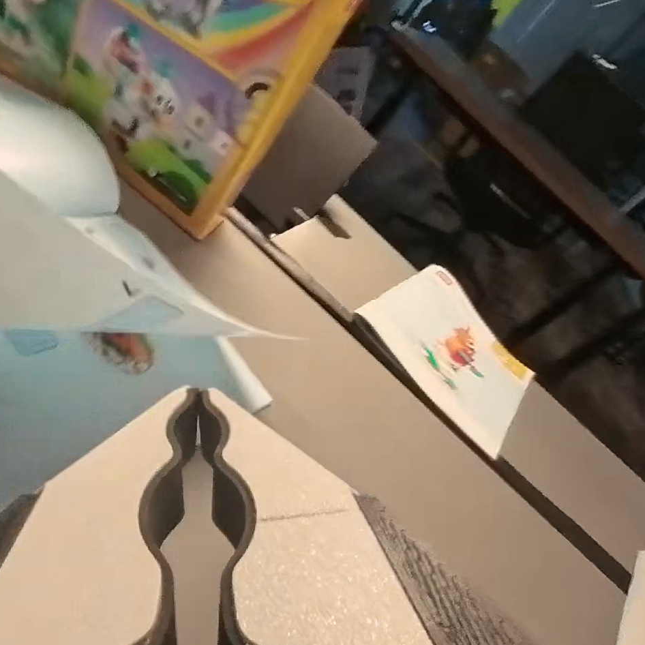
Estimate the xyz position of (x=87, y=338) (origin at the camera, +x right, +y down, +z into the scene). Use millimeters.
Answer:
(-95, 7, 208)

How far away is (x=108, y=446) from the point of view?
0.099 m

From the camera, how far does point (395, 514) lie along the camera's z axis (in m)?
0.262

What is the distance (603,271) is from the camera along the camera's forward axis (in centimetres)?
246.3

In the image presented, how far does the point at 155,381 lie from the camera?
21.7 cm

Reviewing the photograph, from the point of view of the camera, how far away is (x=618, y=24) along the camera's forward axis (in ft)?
18.612

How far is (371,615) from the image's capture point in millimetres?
71

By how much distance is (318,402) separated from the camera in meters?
0.286

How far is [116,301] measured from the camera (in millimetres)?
151

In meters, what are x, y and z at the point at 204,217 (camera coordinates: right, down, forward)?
(-0.067, -0.053, 0.306)

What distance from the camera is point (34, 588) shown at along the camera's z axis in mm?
65
